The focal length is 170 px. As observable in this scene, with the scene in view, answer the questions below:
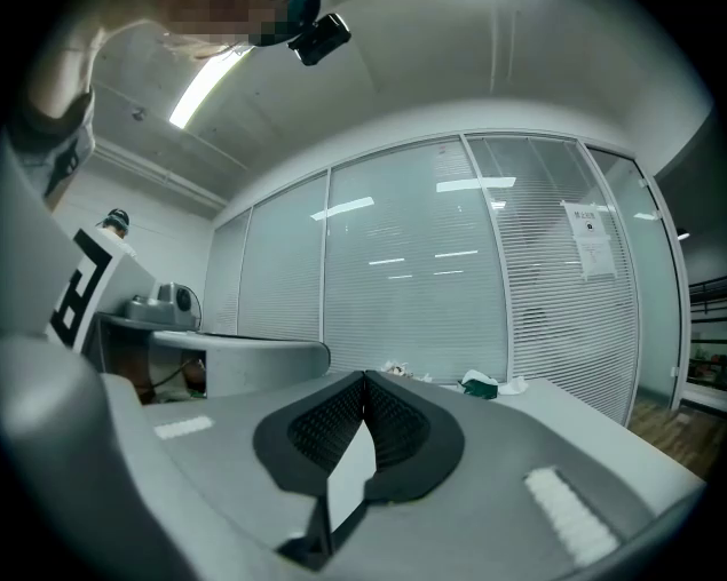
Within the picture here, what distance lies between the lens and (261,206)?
162.7cm

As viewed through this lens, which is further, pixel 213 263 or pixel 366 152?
pixel 213 263

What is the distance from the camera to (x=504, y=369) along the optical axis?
26.65 inches

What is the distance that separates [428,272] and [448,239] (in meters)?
0.219

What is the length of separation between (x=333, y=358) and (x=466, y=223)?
112.7cm

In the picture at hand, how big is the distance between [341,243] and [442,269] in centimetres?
66.2

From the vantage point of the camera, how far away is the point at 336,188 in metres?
1.239

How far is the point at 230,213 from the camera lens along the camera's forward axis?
1935mm

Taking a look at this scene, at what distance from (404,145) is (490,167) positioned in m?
0.631

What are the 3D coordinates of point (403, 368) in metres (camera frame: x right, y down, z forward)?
(0.158, 0.312, 0.644)

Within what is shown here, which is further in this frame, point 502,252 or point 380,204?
point 380,204

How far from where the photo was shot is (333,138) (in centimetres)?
135.4

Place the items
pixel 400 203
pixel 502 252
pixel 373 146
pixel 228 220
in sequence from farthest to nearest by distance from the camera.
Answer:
pixel 228 220 → pixel 373 146 → pixel 400 203 → pixel 502 252

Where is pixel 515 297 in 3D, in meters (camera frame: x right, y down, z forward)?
(0.762, 0.040, 0.699)

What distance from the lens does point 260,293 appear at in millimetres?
1407

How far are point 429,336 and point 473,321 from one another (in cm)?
23.5

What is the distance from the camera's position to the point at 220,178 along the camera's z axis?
2.040m

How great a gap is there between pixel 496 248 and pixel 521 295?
0.907 feet

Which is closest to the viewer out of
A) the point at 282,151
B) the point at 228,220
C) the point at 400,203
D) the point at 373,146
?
the point at 400,203

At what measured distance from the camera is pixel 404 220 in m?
0.987

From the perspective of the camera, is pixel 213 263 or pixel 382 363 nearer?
pixel 382 363

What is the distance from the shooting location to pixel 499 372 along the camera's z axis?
2.247 feet

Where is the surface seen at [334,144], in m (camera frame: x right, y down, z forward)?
(-0.274, -1.375, 1.328)
